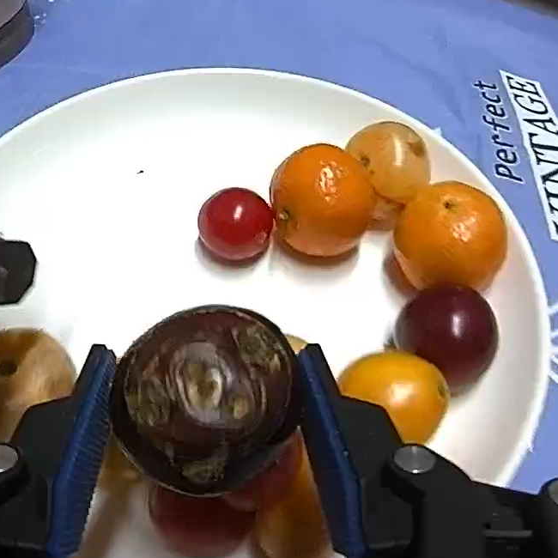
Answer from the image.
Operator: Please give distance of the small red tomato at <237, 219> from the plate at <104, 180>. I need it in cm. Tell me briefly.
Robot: The distance from the small red tomato at <237, 219> to the plate at <104, 180> is 8 cm.
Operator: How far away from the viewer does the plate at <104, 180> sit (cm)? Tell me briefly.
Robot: In camera coordinates, the plate at <104, 180> has a depth of 26 cm.
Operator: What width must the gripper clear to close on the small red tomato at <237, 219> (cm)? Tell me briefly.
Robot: The width of the small red tomato at <237, 219> is 3 cm.
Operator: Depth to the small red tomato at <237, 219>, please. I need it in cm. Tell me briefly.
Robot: The range from the camera to the small red tomato at <237, 219> is 21 cm.
